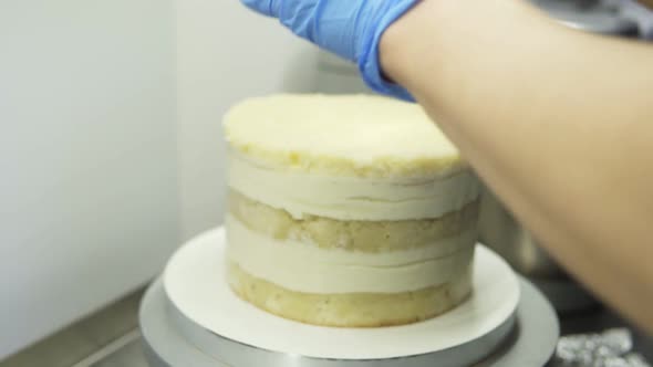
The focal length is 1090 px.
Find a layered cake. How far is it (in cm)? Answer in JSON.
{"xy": [348, 210], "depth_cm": 67.8}
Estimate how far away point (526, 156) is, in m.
0.496
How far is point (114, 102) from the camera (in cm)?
82.2
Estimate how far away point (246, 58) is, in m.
0.926
